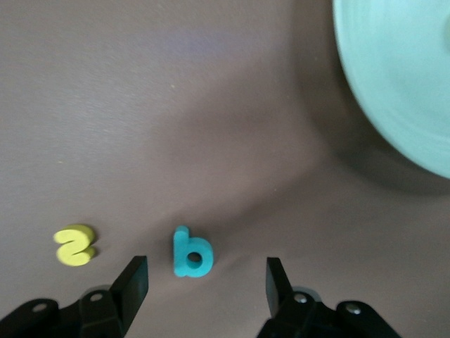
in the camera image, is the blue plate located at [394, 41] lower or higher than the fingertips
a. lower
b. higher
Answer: b. higher
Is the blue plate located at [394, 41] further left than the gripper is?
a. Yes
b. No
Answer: b. No
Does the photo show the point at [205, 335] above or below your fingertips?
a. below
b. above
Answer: a. below
